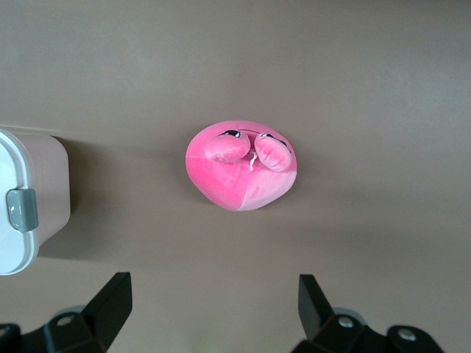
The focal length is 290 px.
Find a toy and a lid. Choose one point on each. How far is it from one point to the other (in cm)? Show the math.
Toy: at (241, 163), depth: about 39.5 cm
Lid: at (18, 211), depth: about 40.1 cm
Difference in the image plane: about 32.3 cm
Depth difference = 40.1 - 39.5 = 0.6 cm
Total distance = sqrt(difference in the image plane^2 + depth difference^2) = sqrt(32.3^2 + 0.6^2) = 32.3 cm
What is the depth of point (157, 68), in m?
0.512
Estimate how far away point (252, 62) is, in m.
0.505
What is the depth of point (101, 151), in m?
0.550
